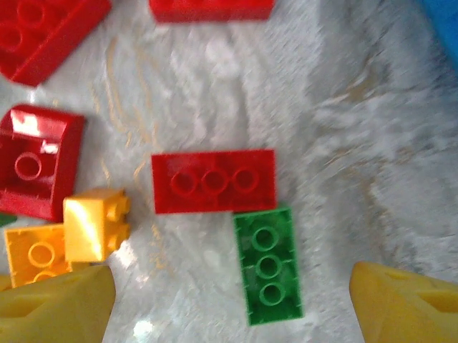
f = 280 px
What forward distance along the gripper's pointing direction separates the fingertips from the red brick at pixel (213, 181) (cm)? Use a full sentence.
To be level with the red brick at pixel (213, 181), the gripper must still advance 6.3 centimeters.
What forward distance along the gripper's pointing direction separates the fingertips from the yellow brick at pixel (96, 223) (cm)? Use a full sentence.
To be level with the yellow brick at pixel (96, 223), the gripper must still advance 4.2 centimeters.
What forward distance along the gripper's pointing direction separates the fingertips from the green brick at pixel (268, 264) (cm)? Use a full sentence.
To be level with the green brick at pixel (268, 264), the gripper must still advance 5.3 centimeters.
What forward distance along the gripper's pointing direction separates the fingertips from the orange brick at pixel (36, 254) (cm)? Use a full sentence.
To be level with the orange brick at pixel (36, 254), the gripper must still advance 4.5 centimeters.
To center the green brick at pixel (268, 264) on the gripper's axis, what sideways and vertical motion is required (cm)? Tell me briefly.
You'd move 2.1 centimeters to the right and 4.5 centimeters down.
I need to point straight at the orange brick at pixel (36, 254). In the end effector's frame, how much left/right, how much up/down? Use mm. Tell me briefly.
Go 104 millimeters to the left and 30 millimeters down.
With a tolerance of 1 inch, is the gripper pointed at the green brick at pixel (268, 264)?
No.
